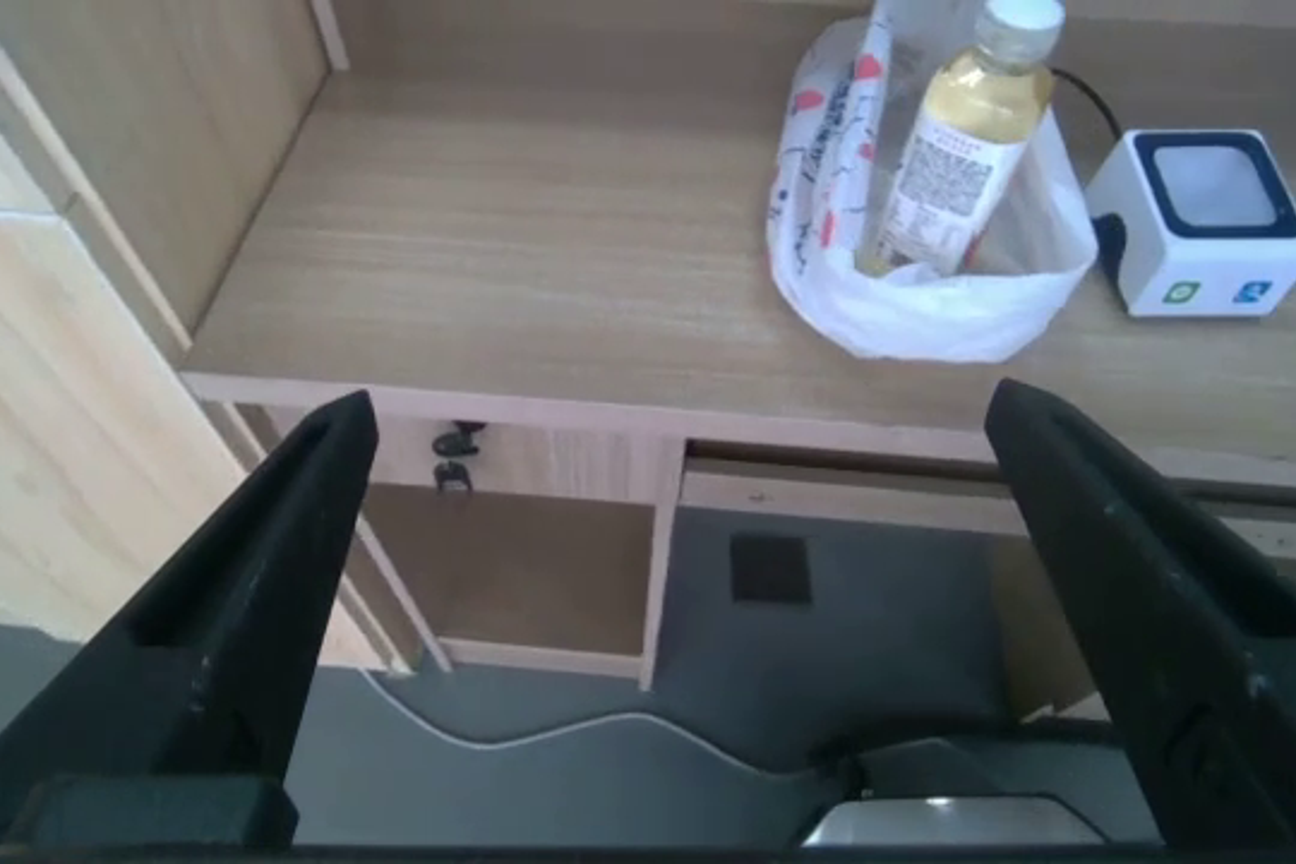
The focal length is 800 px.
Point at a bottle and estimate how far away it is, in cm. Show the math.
Position in the image: (992, 85)
Opposite edges: (919, 116), (1016, 164)
Span in pixels = sqrt((1016 - 919)^2 + (164 - 116)^2) = 108 px
True span ≈ 5.8 cm
Depth = focal length * true span / span in pixels = 800 * 5.8 / 108 = 43.0 cm
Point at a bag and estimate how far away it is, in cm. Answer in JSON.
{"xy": [970, 315], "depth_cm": 42.3}
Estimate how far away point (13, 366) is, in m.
0.524
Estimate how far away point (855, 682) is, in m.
1.095
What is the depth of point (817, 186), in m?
0.499
